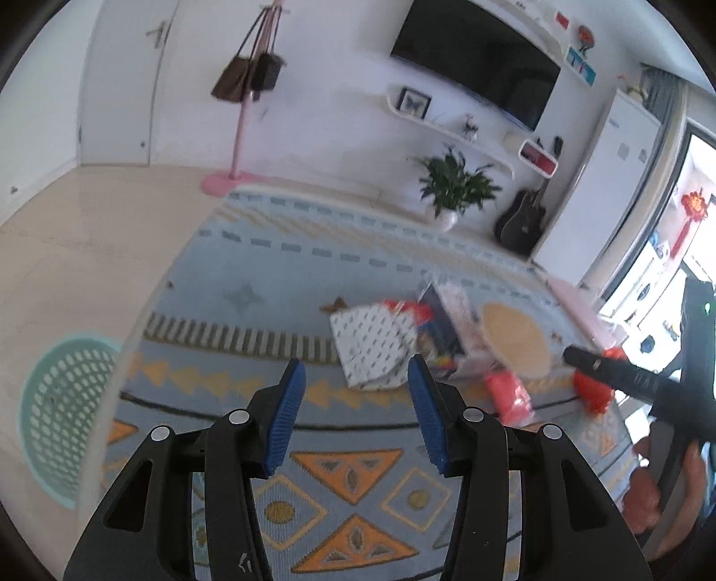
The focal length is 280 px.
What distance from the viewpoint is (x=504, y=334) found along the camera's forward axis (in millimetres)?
237

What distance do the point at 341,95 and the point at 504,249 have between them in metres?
1.569

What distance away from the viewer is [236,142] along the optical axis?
113.9 cm

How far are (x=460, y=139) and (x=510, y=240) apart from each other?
0.898m

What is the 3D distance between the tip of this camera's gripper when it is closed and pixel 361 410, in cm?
9.3

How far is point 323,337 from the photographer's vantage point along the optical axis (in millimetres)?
247

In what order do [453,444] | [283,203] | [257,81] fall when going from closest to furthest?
1. [453,444]
2. [283,203]
3. [257,81]

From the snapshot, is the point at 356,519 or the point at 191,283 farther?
the point at 191,283

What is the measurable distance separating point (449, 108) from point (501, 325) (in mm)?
1626

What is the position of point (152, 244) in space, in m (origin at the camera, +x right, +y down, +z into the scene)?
(-0.757, -0.189, 0.792)

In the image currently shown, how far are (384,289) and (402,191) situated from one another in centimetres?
150.5

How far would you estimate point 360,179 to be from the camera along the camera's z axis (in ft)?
5.228

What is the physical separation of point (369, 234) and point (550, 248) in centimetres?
201.3

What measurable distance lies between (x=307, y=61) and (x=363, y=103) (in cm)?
41.6

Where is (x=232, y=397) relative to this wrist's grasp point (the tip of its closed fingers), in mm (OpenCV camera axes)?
(-91, 39, 45)

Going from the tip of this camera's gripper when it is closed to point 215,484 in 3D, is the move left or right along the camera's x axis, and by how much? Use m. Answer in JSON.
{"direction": "left", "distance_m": 0.034}

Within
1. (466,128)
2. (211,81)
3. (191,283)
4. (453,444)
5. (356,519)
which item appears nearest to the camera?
(453,444)

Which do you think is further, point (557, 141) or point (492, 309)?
point (557, 141)

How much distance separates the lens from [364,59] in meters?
1.089

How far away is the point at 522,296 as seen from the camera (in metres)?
0.462

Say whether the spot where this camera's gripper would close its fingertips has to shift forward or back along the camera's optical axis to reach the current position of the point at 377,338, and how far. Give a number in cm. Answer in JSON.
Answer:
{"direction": "forward", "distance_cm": 11.1}

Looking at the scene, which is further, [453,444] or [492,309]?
[492,309]

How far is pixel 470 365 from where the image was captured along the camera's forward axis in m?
0.250

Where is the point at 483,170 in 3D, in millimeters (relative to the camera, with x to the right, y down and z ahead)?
(834, -838, 1584)

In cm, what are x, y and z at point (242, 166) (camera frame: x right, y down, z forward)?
(-69.6, -76.8, 141.4)

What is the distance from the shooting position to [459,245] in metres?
0.532

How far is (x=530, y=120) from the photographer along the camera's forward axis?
4.239 ft
